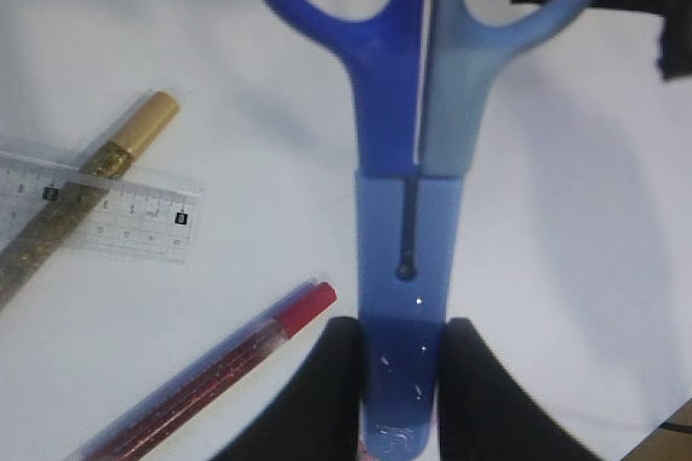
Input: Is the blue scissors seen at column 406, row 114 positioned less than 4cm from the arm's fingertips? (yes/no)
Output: No
